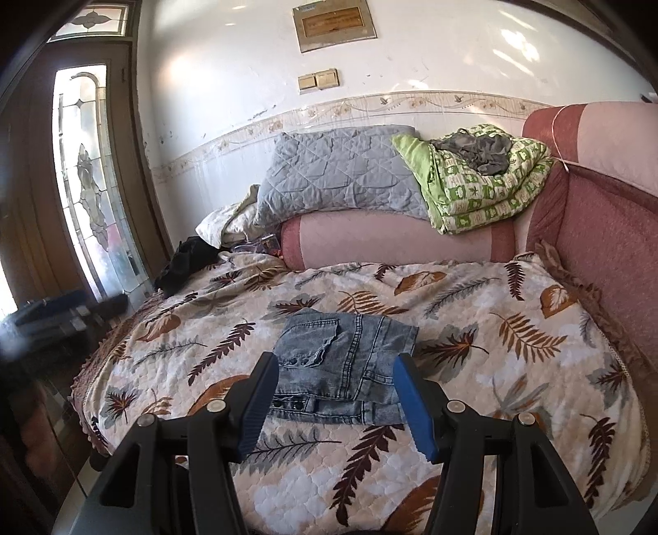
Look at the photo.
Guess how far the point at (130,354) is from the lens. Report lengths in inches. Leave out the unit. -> 20.2
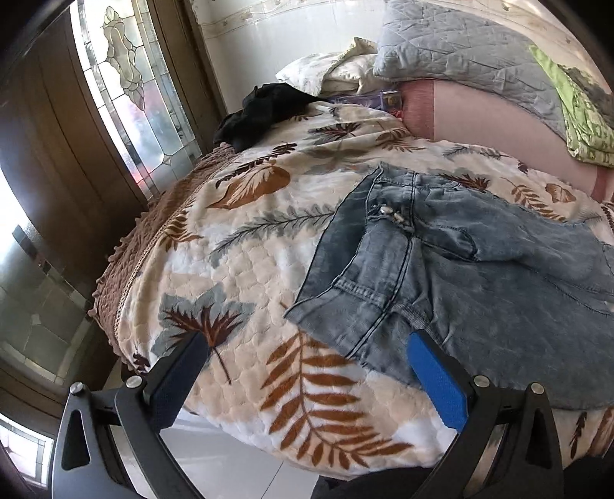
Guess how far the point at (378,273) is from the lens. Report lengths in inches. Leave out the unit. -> 9.0
